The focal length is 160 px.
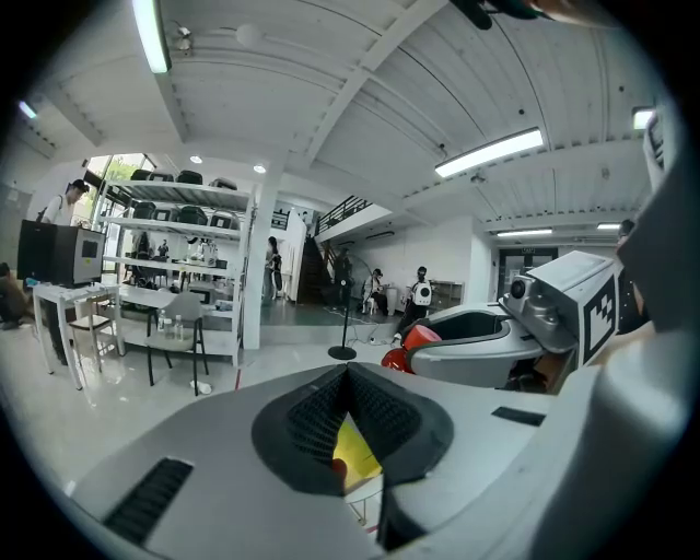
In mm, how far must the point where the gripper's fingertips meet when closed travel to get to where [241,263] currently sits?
1819

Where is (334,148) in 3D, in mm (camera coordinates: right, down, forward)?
(-247, -1916, 2016)

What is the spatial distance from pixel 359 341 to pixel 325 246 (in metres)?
4.59

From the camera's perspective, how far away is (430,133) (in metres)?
1.51

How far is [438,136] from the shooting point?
1511 millimetres

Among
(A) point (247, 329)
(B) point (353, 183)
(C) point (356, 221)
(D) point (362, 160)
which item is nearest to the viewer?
(A) point (247, 329)

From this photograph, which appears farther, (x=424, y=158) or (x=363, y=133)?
(x=424, y=158)

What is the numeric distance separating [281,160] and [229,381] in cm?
288.6

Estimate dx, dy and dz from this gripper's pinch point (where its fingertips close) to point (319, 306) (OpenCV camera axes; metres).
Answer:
(-0.844, 0.667, 4.225)

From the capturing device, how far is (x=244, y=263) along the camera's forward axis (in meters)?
2.01

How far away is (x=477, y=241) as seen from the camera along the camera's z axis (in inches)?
136.26

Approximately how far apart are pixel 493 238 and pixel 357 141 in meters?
5.29

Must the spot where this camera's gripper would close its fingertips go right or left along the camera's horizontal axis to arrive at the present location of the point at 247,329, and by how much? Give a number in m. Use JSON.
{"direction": "left", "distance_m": 1.397}

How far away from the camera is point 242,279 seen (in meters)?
2.00

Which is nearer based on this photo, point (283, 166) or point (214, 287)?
point (214, 287)

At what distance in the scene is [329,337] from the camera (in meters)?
2.77

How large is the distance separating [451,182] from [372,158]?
1.41 meters

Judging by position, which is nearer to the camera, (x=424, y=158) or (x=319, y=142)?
(x=319, y=142)

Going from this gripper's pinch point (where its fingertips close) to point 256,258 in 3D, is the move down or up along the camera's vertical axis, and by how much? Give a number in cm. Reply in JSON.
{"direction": "up", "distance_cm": 33.4}

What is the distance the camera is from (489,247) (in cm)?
409.2

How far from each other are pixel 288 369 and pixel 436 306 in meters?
3.47

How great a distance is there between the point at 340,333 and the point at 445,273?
9.246 feet

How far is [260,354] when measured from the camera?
1.94m

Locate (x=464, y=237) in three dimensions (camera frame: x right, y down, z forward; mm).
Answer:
(2659, -992, 3381)

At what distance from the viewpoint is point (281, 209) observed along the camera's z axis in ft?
25.24

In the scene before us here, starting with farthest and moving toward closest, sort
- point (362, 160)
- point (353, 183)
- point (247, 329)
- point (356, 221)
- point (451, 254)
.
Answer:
point (356, 221) → point (451, 254) → point (353, 183) → point (362, 160) → point (247, 329)

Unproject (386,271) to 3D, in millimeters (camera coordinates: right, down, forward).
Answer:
(1136, -262, 5204)
